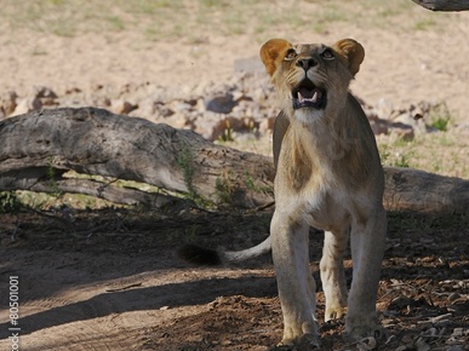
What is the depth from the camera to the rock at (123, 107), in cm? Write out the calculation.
Opposite edges: (111, 101), (136, 108)
Real size across the line of sight ≈ 31.8 cm
Size in the image = √((136 − 111)² + (108 − 101)²) = 26 px
Focal length ≈ 2480 px
Depth = focal length × real size ÷ size in the image = 2480 × 31.8 ÷ 26 = 3033.2 cm
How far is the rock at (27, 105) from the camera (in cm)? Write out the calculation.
Opposite edges: (9, 115), (42, 105)
Real size across the line of sight ≈ 41.6 cm
Size in the image = √((42 − 9)² + (115 − 105)²) = 34 px
Depth = focal length × real size ÷ size in the image = 2480 × 41.6 ÷ 34 = 3034.4 cm
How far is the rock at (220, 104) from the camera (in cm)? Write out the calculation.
Opposite edges: (205, 107), (237, 101)
Real size across the line of sight ≈ 38.0 cm
Size in the image = √((237 − 205)² + (107 − 101)²) = 33 px
Depth = focal length × real size ÷ size in the image = 2480 × 38.0 ÷ 33 = 2855.8 cm
